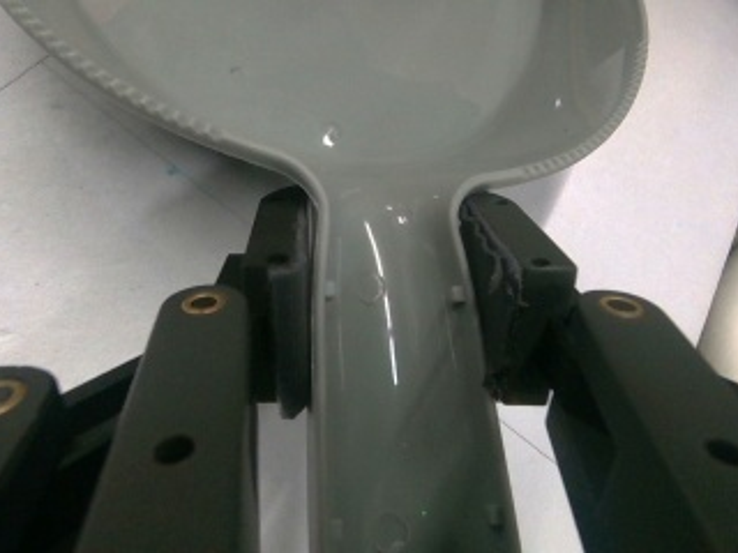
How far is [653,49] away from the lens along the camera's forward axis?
0.20 meters

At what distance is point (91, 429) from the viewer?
0.07m

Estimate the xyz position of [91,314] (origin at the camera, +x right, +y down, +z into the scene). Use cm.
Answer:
(-6.2, 0.9, 10.9)

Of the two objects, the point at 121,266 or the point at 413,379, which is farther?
the point at 121,266

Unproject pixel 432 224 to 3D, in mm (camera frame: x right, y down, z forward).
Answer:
(12, -10, 100)

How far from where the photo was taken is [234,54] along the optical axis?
12.8 centimetres

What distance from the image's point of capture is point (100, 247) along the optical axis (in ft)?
0.37

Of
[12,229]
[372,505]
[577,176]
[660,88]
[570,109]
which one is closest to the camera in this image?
[372,505]

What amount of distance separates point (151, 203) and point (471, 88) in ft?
0.32

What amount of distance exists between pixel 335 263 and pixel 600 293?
0.150 ft

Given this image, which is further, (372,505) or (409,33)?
(409,33)

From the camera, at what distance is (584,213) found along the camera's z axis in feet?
0.55

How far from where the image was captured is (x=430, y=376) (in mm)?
86

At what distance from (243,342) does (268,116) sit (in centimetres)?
7.6

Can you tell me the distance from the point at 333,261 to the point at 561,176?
0.350 ft

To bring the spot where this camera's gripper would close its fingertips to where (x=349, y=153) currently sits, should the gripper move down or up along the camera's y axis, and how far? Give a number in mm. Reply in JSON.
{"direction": "up", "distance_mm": 27}

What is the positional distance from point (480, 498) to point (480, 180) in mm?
62

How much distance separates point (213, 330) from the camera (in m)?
0.07

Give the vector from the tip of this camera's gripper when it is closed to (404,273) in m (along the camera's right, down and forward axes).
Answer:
(0.006, 0.004, -0.013)

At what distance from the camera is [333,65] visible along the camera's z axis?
0.14m

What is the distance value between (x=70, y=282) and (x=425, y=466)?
0.09 metres

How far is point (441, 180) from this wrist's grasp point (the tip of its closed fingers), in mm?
22

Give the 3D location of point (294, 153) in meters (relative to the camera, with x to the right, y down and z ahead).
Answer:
(-0.019, -0.031, 0.124)

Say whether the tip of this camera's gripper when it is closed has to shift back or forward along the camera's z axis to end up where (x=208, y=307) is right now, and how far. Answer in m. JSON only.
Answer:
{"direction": "back", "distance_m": 0.029}

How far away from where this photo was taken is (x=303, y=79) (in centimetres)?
13.3

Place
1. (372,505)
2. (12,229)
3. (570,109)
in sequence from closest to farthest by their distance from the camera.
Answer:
(372,505) < (12,229) < (570,109)

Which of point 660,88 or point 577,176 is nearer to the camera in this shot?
point 577,176
